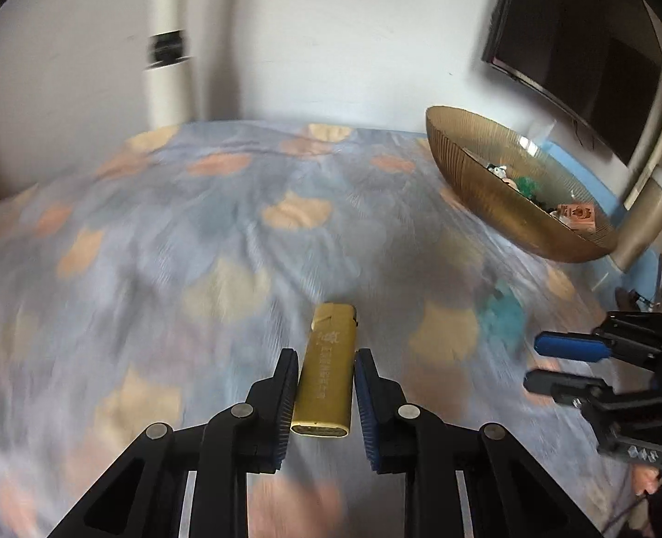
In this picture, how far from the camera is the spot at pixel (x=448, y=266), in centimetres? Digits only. 20.8
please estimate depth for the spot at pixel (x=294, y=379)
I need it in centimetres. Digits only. 10.3
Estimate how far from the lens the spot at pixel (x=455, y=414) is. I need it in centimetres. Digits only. 13.3
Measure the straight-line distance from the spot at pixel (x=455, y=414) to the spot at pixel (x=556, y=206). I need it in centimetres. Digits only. 34.0
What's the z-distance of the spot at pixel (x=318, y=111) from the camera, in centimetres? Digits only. 33.3
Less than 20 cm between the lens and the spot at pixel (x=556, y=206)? No
